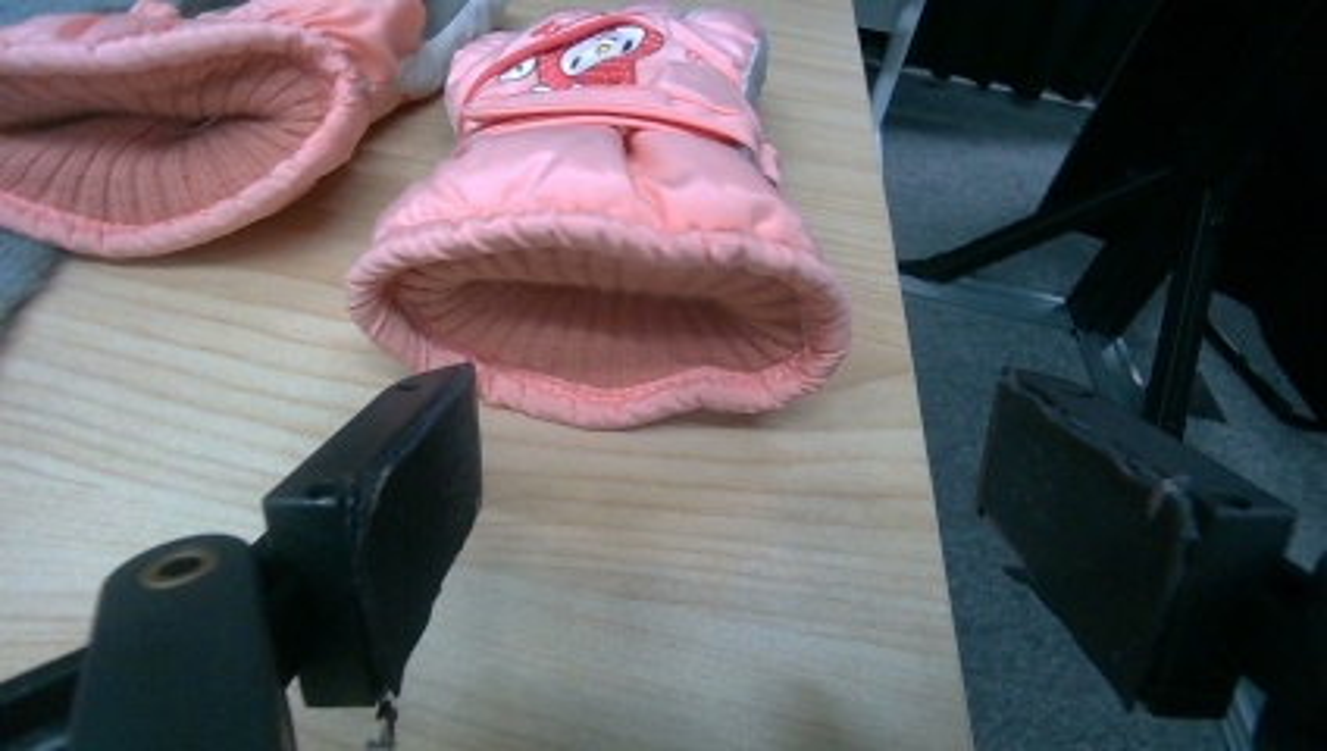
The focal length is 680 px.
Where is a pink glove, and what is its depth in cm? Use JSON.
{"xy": [596, 261], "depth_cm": 12.0}
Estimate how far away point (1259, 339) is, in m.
1.182
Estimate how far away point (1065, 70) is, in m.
1.855
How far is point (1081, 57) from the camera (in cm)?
182.1
